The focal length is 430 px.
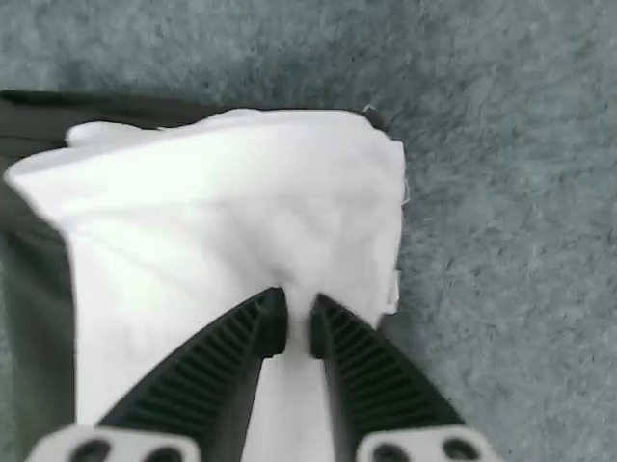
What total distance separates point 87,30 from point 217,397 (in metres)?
0.163

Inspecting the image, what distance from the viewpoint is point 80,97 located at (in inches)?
6.50

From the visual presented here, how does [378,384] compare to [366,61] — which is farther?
[366,61]

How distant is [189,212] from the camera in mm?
147

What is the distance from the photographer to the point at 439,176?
207 millimetres

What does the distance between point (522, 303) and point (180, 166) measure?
0.579ft

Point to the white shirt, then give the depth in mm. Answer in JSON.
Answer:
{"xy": [242, 206], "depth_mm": 146}

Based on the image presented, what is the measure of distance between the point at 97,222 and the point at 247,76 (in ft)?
0.288

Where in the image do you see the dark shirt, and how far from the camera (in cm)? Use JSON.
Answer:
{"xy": [29, 290], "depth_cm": 16.8}

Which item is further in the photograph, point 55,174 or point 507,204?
point 507,204

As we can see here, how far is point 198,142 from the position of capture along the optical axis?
0.467ft

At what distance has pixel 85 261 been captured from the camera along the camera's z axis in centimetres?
15.4

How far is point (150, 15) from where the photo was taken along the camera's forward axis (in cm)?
18.1

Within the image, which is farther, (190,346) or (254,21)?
(254,21)

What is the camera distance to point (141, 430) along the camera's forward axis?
77 millimetres

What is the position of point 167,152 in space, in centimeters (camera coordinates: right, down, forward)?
(-4.9, -2.6, 14.3)

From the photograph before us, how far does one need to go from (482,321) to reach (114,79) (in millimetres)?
201

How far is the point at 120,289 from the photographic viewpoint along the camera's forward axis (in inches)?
6.10

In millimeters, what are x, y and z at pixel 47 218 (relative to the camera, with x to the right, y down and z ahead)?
(-103, -5, 166)
